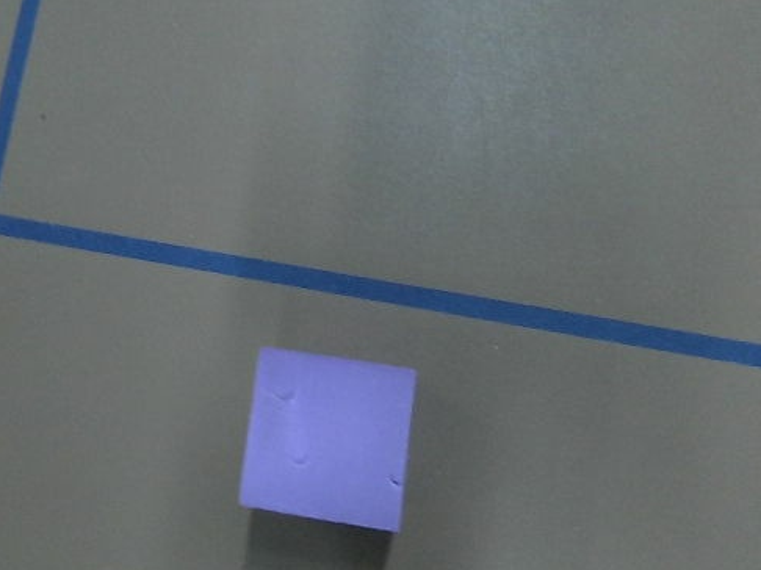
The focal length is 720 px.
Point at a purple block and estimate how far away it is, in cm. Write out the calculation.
Location: (328, 439)
Opposite edges: (318, 519), (340, 359)
Span in pixels = sqrt((340 - 318)**2 + (519 - 359)**2) = 162 px
True span ~ 6.2 cm
Distance = focal length * true span / span in pixels = 720 * 6.2 / 162 = 27.6 cm
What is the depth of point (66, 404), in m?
0.359
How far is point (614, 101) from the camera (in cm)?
33.7
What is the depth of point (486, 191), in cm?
34.1
